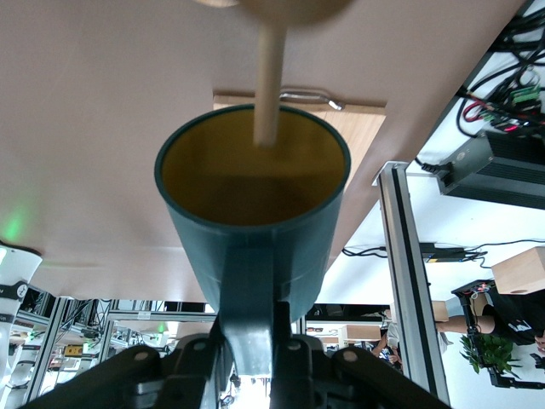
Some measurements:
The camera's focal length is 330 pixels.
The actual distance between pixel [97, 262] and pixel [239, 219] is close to 109.3 cm.
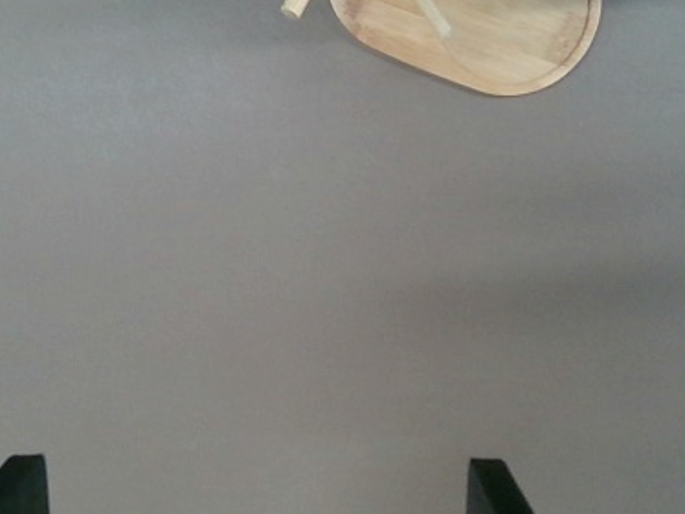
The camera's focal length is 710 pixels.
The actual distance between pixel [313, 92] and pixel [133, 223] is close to 19.1 cm.
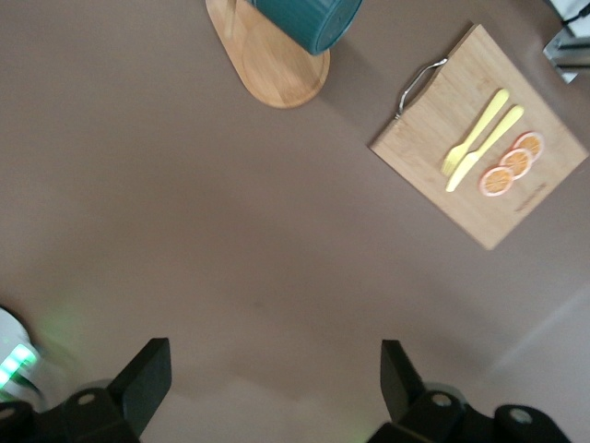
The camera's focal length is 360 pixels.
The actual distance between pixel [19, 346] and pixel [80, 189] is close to 33.3 cm.
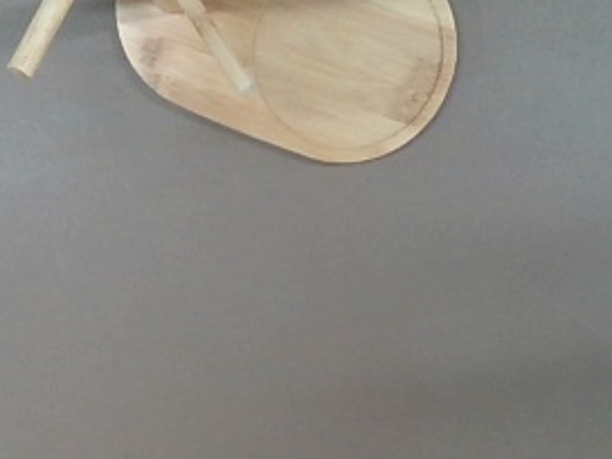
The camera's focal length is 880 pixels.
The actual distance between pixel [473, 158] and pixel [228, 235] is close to 16.8 cm.
